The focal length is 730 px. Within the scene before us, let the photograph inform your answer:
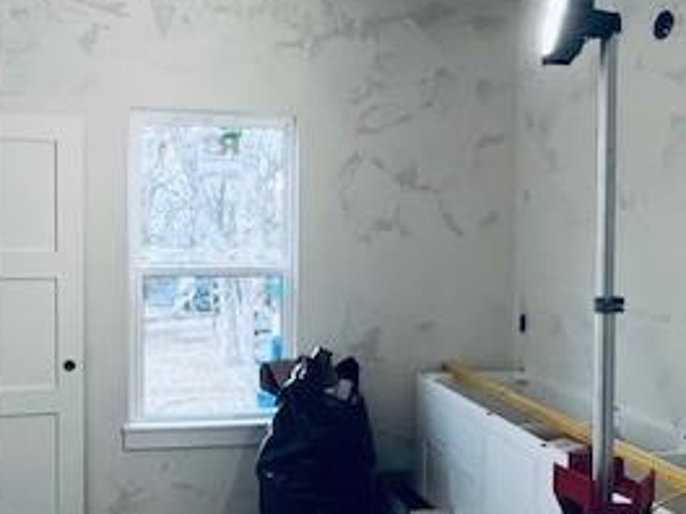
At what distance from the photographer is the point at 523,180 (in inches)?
128

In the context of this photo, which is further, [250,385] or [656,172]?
[250,385]

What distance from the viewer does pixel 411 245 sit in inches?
127

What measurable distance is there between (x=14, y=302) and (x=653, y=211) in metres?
2.33

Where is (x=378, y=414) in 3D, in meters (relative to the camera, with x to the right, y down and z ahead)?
(0.14, 0.69, 3.19)

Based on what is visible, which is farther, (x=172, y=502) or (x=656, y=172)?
(x=172, y=502)

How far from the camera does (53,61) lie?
9.35 feet

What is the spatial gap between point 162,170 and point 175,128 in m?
0.18

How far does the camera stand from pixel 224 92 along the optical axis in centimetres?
303

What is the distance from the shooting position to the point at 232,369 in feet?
10.4

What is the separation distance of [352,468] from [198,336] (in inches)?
35.8

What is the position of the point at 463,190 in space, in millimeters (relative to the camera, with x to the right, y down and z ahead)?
(517, -287, 3276)

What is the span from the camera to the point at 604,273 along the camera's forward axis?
5.14 ft

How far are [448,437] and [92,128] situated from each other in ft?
6.05

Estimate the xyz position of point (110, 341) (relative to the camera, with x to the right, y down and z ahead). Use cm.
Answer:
(-96, 35, 294)

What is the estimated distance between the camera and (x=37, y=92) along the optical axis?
2840mm

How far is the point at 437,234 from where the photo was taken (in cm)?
326

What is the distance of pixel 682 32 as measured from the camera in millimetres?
2264

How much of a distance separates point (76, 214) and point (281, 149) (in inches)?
35.6

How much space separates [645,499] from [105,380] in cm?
216
